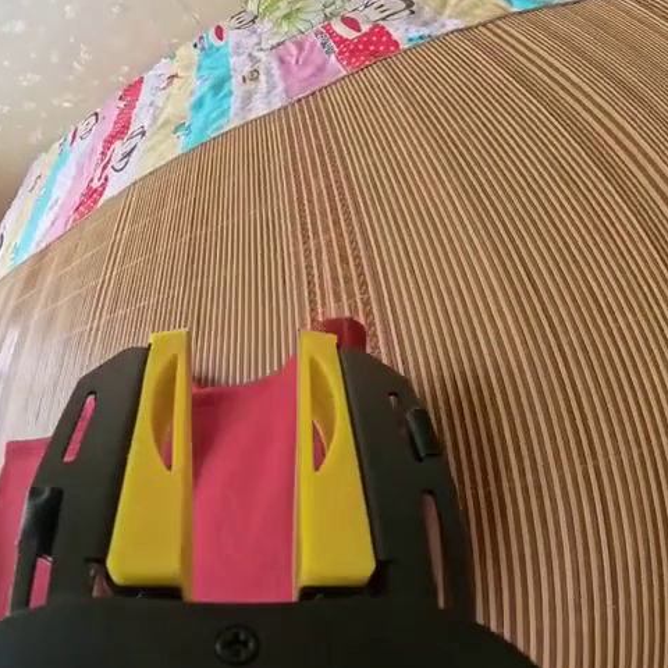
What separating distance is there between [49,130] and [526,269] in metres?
1.686

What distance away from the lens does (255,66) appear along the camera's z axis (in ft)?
2.395

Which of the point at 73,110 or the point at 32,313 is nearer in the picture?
the point at 32,313

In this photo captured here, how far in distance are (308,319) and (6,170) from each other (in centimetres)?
176.9

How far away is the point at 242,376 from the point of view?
367mm

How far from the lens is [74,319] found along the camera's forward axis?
0.535m

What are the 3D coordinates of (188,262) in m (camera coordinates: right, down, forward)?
(-0.188, -0.096, 0.481)

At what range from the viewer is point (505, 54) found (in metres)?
0.447

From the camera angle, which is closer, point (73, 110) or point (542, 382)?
point (542, 382)

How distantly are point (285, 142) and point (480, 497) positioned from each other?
50.3 cm

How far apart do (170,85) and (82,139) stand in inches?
16.70

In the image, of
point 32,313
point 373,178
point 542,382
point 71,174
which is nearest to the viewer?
point 542,382

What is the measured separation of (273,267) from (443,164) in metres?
0.217

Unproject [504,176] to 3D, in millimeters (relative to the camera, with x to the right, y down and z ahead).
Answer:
(177, -154, 365)

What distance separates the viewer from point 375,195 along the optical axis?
16.34 inches

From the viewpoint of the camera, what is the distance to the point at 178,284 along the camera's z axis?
0.467 m

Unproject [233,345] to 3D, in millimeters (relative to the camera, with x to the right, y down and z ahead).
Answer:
(-103, 12, 389)

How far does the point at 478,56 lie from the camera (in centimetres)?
46.3

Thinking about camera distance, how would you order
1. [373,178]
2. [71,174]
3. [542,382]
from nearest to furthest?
[542,382] → [373,178] → [71,174]

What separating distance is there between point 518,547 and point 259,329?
294 millimetres

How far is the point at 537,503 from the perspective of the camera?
9.28 inches

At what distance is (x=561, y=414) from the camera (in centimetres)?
25.7
